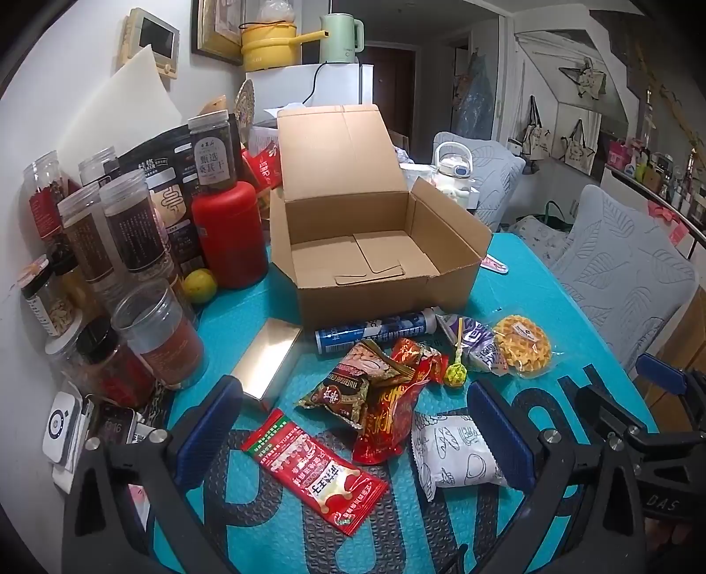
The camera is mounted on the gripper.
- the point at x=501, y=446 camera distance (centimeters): 7.3
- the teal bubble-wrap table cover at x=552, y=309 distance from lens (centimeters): 36.3
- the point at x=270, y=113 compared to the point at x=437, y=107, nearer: point at x=270, y=113
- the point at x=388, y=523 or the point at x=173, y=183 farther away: point at x=173, y=183
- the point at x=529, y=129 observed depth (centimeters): 140.0
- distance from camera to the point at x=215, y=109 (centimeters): 33.0
